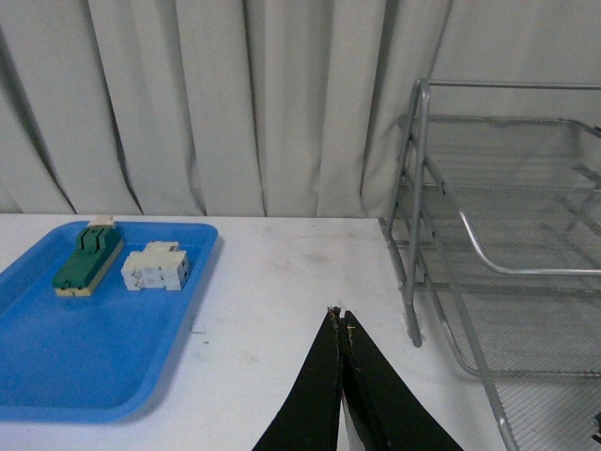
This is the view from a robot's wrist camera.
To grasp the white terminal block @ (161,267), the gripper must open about three inches.
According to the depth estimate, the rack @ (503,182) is twenty-four inches from the camera.
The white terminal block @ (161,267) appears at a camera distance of twenty inches.
